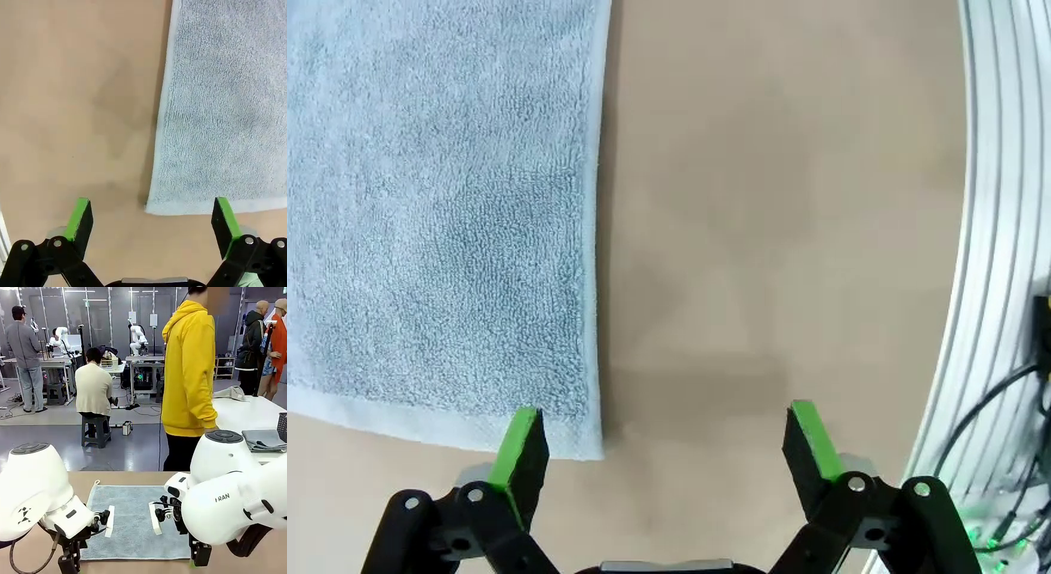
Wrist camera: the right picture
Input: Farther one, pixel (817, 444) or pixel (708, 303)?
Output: Pixel (708, 303) is further.
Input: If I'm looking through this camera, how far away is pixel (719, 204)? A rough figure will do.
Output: 6 inches.
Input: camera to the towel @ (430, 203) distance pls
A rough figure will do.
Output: Around 6 inches.
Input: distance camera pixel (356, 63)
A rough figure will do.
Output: It's roughly 6 inches from the lens.
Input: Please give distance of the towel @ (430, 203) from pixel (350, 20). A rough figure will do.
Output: roughly 4 inches
